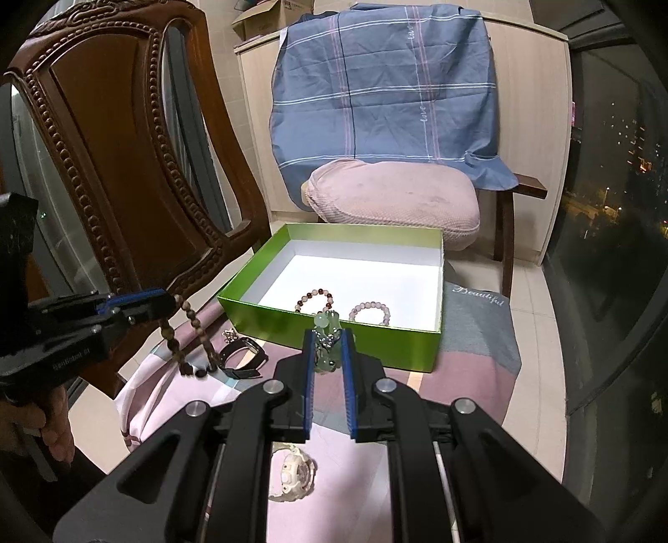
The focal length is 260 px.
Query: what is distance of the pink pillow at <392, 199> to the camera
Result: 45.9 centimetres.
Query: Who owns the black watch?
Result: The photo can't tell.
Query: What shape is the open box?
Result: The open box is rectangular.
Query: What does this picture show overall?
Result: A gripper holds a green beaded item over a cloth-covered surface with a box, bracelets and watches, with chairs and a dark window around it.
